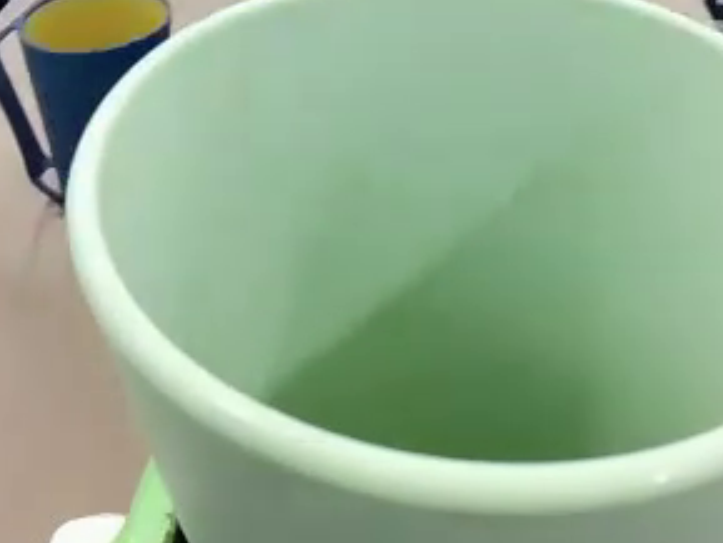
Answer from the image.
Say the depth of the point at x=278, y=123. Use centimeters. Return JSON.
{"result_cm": 11.4}
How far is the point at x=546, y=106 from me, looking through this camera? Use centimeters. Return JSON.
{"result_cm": 11.8}
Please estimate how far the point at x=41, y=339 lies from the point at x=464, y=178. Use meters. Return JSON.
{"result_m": 0.356}
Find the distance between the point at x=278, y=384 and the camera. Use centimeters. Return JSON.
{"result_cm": 13.8}
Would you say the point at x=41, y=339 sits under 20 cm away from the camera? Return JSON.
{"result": false}
